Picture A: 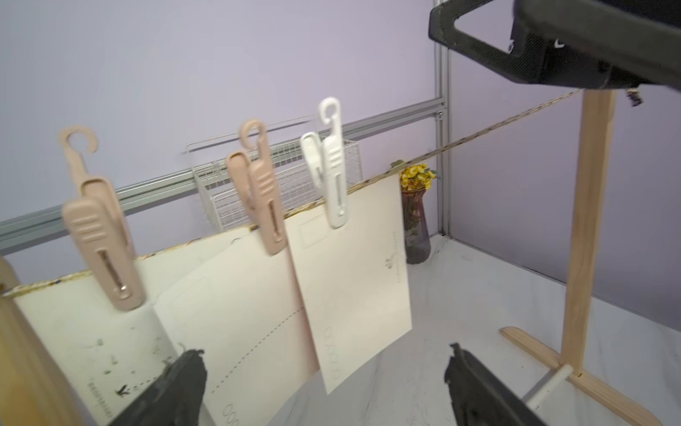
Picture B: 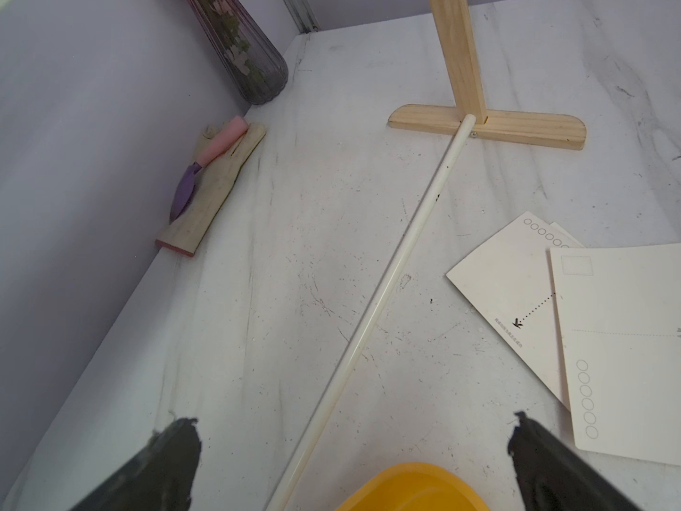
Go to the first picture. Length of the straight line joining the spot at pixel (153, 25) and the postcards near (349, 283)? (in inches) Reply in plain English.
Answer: The 3D distance between the spot at pixel (153, 25) and the postcards near (349, 283) comes to 18.9 inches.
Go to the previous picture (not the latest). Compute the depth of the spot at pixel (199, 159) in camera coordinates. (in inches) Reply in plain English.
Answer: The spot at pixel (199, 159) lies at roughly 20.1 inches from the camera.
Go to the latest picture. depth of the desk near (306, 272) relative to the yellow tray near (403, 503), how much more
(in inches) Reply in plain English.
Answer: The front-to-back separation from the yellow tray near (403, 503) back to the desk near (306, 272) is 6.2 inches.
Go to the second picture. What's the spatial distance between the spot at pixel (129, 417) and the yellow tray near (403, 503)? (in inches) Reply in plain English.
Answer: Going straight from the spot at pixel (129, 417) to the yellow tray near (403, 503) covers 14.3 inches.
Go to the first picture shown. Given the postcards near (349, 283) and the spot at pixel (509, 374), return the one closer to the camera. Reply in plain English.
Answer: Checking the postcards near (349, 283) against the spot at pixel (509, 374), the one with less depth is the postcards near (349, 283).
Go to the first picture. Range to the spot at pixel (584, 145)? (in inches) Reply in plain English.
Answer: The depth of the spot at pixel (584, 145) is 14.3 inches.
